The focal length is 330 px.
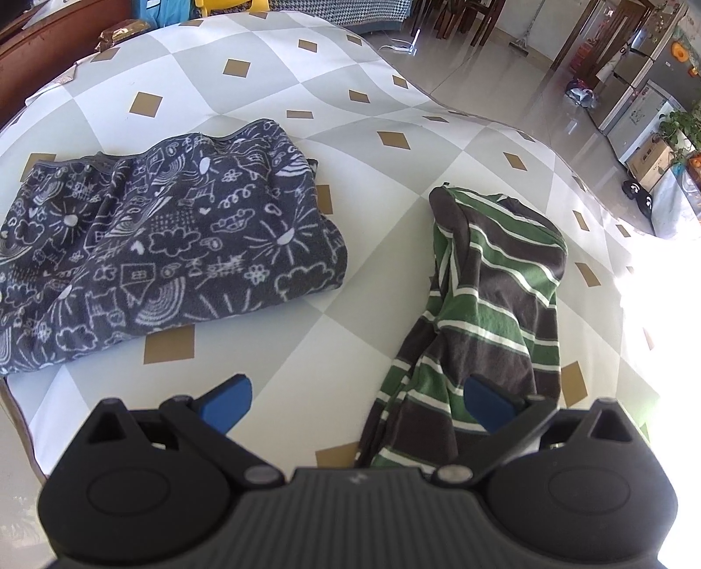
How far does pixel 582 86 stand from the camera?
215.8cm

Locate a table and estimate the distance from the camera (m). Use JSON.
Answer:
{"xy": [332, 157], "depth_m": 0.360}

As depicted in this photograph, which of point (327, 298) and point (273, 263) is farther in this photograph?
point (327, 298)

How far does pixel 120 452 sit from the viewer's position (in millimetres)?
56

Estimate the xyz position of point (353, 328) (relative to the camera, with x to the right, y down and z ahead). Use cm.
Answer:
(-0.4, 2.2, 26.6)

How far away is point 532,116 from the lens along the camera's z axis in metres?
1.52

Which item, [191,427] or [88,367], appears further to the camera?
[88,367]

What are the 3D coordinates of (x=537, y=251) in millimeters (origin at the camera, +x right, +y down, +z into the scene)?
(202, -57, 325)

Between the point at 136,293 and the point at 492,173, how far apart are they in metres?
0.50

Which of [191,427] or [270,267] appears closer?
[191,427]

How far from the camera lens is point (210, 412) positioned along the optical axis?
0.10 metres

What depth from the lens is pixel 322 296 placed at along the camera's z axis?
0.894 feet

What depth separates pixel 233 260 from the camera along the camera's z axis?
0.23 meters

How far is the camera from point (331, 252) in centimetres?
24.0

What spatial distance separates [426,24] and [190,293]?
9.235 feet

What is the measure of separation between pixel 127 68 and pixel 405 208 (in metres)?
0.49

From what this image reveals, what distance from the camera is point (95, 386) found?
19.1 centimetres

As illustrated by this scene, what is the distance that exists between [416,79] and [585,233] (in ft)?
3.86
